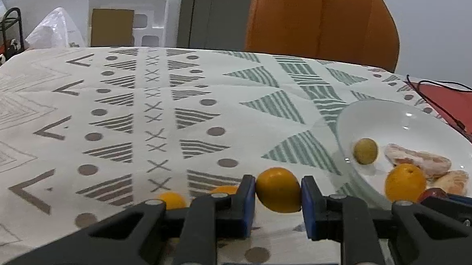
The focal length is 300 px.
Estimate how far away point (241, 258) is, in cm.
19.3
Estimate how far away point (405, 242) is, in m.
0.075
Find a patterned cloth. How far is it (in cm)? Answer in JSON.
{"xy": [68, 138], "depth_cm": 23.5}
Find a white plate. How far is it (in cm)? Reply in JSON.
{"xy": [385, 121], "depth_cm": 35.8}
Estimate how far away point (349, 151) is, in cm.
28.3
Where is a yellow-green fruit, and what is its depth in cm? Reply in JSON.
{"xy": [365, 151], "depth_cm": 29.8}
